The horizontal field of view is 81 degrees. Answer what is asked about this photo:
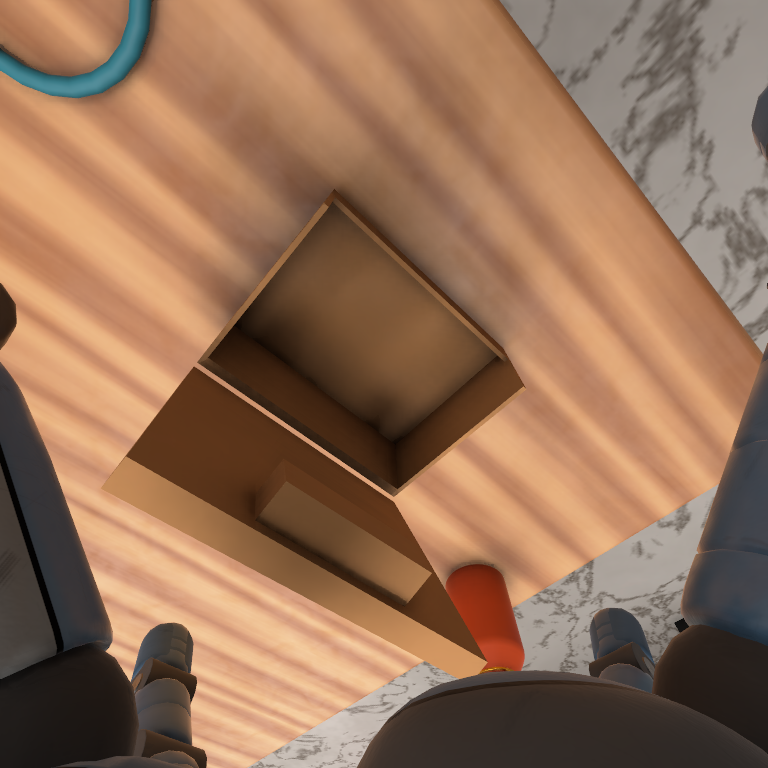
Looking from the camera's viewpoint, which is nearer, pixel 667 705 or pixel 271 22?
pixel 667 705

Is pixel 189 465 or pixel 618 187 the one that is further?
pixel 618 187

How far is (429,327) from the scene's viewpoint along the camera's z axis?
314mm

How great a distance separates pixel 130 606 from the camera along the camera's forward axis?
18.68 inches

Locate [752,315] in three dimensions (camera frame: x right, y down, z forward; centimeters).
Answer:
(90.7, -16.9, 111.0)

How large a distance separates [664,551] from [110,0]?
1857 mm

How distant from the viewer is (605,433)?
370mm

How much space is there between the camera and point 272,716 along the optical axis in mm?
589

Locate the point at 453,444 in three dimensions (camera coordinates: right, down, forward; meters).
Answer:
(0.046, 0.040, 0.299)

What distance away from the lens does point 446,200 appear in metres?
0.281

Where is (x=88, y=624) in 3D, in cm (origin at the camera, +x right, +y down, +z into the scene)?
(-3.4, 2.7, 5.1)

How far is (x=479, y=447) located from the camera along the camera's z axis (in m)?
0.376

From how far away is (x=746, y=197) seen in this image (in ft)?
3.202

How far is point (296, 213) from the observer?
0.931 ft

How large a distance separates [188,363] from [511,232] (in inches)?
9.67

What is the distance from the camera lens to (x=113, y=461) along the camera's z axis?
37.9 cm

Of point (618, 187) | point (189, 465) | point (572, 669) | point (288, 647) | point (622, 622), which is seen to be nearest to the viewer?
point (189, 465)

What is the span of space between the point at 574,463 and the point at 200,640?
44.5 centimetres

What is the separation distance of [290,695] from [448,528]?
34.1cm

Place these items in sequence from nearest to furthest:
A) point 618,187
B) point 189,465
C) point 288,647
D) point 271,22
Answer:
1. point 189,465
2. point 271,22
3. point 618,187
4. point 288,647

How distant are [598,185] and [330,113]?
167mm

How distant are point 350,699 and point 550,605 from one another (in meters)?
1.344

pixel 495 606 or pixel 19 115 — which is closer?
pixel 19 115
